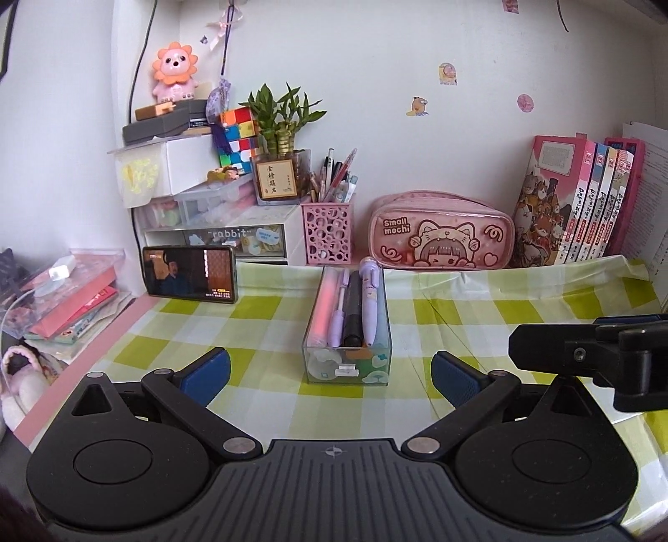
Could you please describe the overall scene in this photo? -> The photo shows a tidy desk against a white wall, with a checked cloth spread over it. Stationery, storage boxes, a phone, a green plant and a row of books are arranged on it. Parts of a black gripper fill the foreground.
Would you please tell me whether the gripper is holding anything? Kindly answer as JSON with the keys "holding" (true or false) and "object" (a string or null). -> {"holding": false, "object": null}
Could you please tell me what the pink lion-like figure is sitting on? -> On a stack of boxes
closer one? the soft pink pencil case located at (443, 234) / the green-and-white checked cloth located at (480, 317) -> the green-and-white checked cloth
